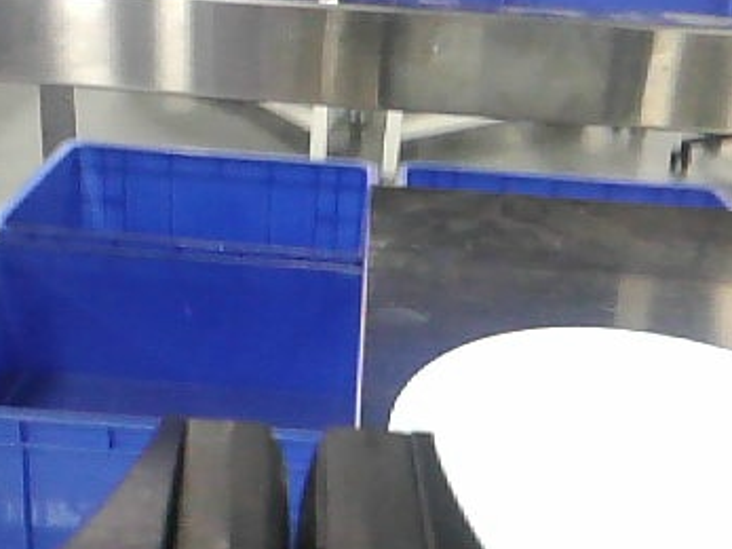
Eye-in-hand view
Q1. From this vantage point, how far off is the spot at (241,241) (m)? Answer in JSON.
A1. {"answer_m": 1.280}

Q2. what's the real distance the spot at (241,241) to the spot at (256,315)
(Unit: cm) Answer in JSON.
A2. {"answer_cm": 18.0}

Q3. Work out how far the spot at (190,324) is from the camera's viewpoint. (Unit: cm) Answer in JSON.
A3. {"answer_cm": 113.3}

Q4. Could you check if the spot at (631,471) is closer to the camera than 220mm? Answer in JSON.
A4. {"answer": false}

